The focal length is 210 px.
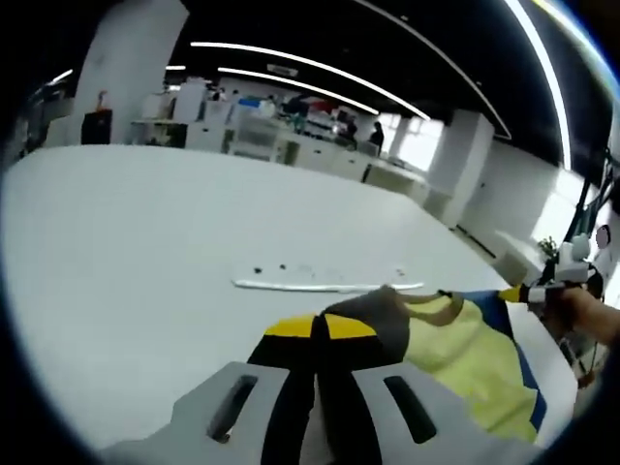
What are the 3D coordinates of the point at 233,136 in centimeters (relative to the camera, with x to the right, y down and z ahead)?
(-83.7, -90.8, 176.6)

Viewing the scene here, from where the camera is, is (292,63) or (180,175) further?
(292,63)

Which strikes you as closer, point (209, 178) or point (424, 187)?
point (209, 178)

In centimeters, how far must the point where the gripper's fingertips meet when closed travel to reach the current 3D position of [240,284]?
11.8

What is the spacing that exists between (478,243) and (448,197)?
144.6 centimetres

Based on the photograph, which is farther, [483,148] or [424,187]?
[483,148]

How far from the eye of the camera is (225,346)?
0.139 metres

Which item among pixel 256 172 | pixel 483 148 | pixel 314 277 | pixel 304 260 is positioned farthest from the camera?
pixel 483 148

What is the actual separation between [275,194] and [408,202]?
614 mm

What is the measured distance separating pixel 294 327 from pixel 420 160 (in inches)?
214.38

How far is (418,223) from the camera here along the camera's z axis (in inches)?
24.25

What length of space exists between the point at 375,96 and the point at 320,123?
2.105 m

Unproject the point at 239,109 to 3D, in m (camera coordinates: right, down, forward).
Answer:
(-0.774, -1.158, 1.671)

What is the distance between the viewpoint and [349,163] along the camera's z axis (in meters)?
2.232

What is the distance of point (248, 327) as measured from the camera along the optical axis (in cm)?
16.4

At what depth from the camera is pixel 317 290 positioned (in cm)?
23.9

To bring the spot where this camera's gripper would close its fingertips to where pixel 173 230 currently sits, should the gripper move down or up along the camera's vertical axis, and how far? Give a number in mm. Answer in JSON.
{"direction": "up", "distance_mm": 48}

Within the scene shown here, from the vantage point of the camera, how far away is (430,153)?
4302 millimetres

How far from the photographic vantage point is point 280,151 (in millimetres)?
2120

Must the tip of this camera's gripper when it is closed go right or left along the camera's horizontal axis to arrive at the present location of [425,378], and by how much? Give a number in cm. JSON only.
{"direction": "right", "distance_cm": 3.8}

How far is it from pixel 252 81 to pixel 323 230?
6131 millimetres

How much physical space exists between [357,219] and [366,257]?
0.520 feet

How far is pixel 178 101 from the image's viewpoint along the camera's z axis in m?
1.391

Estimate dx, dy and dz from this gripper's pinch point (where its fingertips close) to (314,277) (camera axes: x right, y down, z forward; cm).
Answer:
(-0.3, 1.2, 13.3)

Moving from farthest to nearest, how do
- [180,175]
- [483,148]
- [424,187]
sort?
[483,148] → [424,187] → [180,175]

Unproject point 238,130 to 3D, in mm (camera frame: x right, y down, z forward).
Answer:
(-783, -958, 1747)

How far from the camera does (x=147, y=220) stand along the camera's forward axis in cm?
23.5
